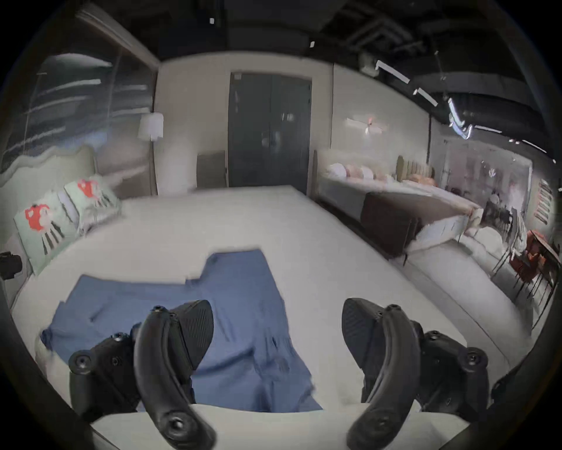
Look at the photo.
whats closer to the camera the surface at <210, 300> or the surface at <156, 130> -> the surface at <210, 300>
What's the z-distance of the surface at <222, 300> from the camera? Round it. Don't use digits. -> thirty-one centimetres
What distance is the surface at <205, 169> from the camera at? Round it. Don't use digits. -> one hundred eighty-seven centimetres
